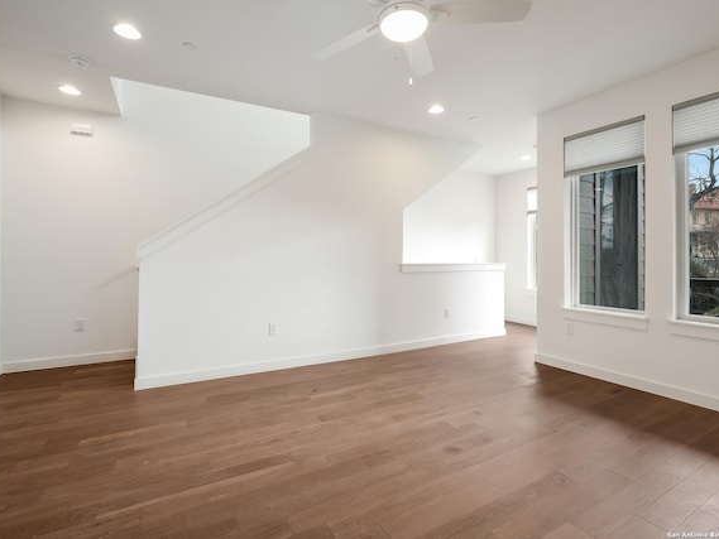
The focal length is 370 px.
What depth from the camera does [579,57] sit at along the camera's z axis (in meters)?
2.79

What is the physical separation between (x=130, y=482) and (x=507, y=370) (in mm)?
3294

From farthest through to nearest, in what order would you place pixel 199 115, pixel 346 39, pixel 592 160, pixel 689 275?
pixel 199 115 → pixel 592 160 → pixel 689 275 → pixel 346 39

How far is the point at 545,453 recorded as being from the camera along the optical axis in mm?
2152

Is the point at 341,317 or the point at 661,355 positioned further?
the point at 341,317

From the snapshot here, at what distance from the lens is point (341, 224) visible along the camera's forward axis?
4.21m

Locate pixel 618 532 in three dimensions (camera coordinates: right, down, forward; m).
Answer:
(1.11, 1.12, 1.52)

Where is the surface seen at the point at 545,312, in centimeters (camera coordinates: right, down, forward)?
(204, 47, 394)

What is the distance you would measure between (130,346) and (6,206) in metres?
1.83

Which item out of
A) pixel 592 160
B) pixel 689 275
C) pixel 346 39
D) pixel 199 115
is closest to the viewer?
pixel 346 39

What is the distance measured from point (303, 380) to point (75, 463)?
5.76 feet

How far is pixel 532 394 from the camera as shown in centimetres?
310

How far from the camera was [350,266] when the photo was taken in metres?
4.27

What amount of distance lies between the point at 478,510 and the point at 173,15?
11.0ft

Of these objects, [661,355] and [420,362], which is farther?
[420,362]

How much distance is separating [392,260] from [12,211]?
3.99 m

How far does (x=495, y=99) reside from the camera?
357 centimetres

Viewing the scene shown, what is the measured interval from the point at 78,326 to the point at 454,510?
4228 mm

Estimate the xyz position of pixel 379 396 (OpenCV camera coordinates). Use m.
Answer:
(0.18, 1.08, 3.09)

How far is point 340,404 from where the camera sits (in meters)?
2.94

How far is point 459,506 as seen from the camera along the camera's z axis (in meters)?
1.71

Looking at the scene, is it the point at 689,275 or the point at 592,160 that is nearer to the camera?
the point at 689,275

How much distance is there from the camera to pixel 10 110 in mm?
3733
